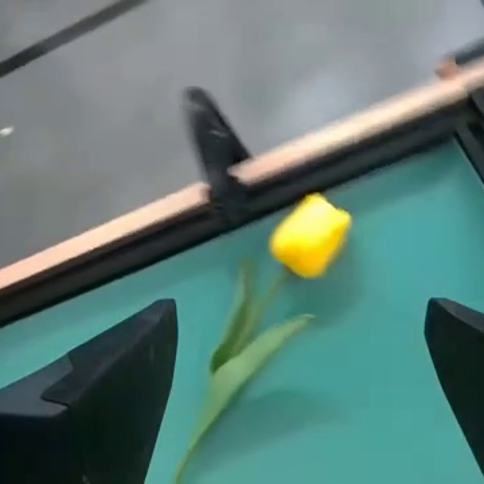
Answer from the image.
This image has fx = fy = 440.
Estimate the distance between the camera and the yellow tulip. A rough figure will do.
243 millimeters
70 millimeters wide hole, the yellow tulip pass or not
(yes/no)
yes
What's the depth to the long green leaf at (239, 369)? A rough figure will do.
241 millimeters
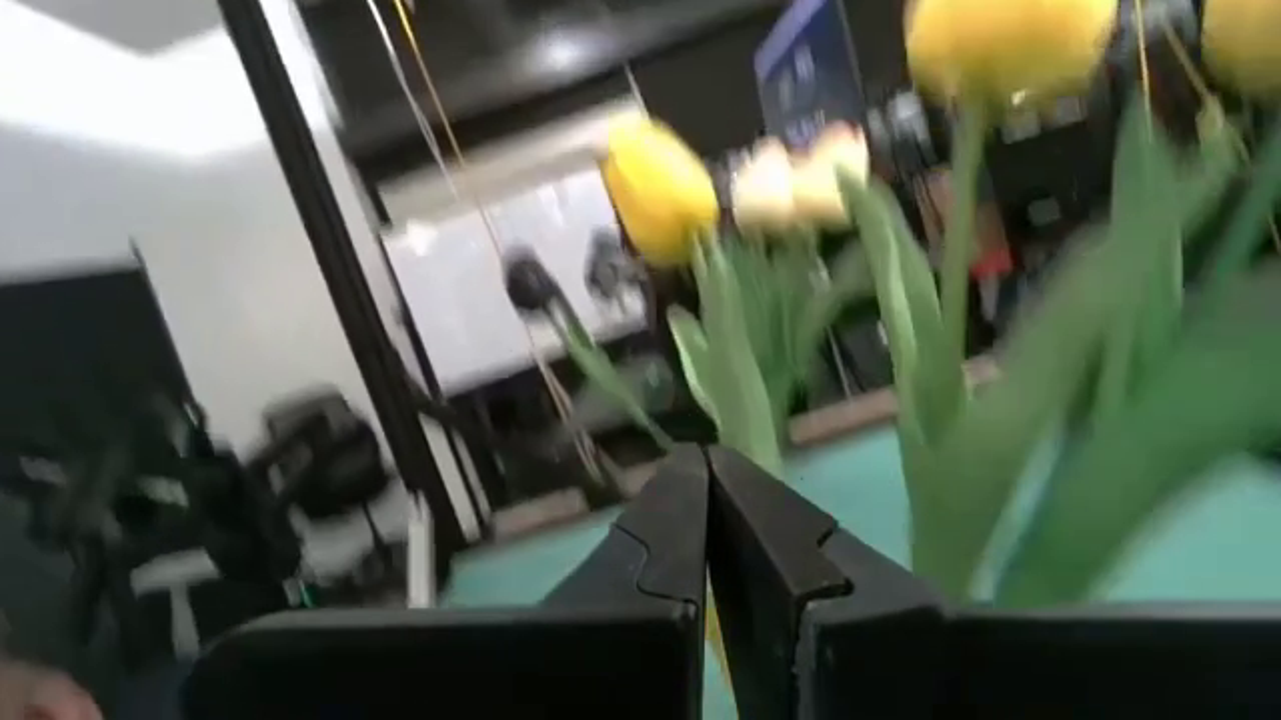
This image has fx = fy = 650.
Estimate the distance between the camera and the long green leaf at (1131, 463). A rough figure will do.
113 millimeters
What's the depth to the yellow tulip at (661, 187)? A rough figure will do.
205 millimeters
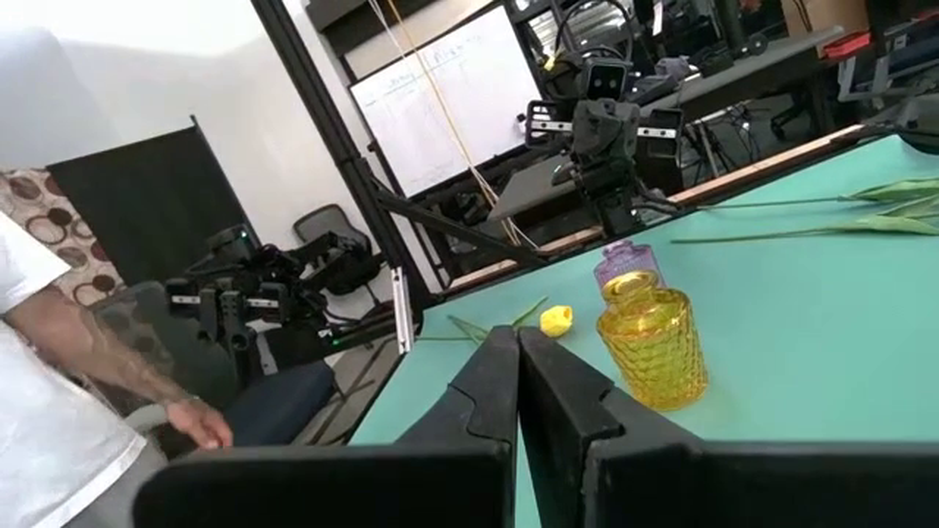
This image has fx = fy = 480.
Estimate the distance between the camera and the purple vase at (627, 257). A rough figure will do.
503 millimeters
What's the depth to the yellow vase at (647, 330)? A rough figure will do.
356 millimeters
